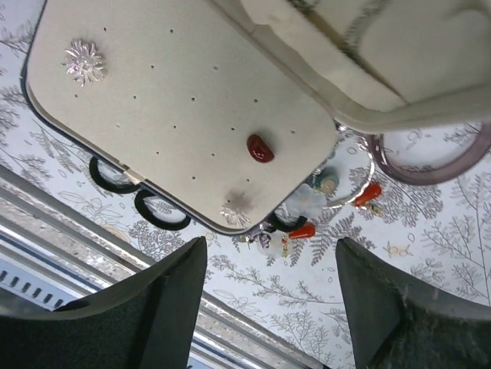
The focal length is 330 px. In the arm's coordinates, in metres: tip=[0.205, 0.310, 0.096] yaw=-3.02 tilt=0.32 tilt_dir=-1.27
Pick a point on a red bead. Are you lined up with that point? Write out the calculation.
Red bead: at (262, 153)
Where the gripper would land: (278, 181)
Error right in the image ≈ -0.009 m
Error up in the image ≈ 0.020 m
Image right, in the arm's axes = (cos(yaw), sin(yaw)) = (cos(-3.02), sin(-3.02)) = (-0.993, -0.121)
Image up, in the arm's axes = (-sin(yaw), cos(yaw)) = (0.121, -0.993)
Move = error right × image right + error up × image up = -0.009 × (-0.993, -0.121) + 0.020 × (0.121, -0.993) = (0.011, -0.019) m
Goal = tip + move = (0.205, 0.310) + (0.011, -0.019) = (0.216, 0.291) m
Length of the move = √(0.011² + (-0.019)²) = 0.022 m
Lined up (within 0.02 m)? 0.022 ≥ 0.02, so no
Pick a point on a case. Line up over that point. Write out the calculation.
Case: at (205, 71)
Where the gripper would land: (278, 181)
Error right in the image ≈ -0.036 m
Error up in the image ≈ 0.062 m
Image right, in the arm's axes = (cos(yaw), sin(yaw)) = (cos(-3.02), sin(-3.02)) = (-0.993, -0.121)
Image up, in the arm's axes = (-sin(yaw), cos(yaw)) = (0.121, -0.993)
Move = error right × image right + error up × image up = -0.036 × (-0.993, -0.121) + 0.062 × (0.121, -0.993) = (0.043, -0.057) m
Goal = tip + move = (0.205, 0.310) + (0.043, -0.057) = (0.248, 0.253) m
Length of the move = √(0.043² + (-0.057)²) = 0.071 m
Lined up before moving (within 0.02 m)? 0.071 ≥ 0.02, so no
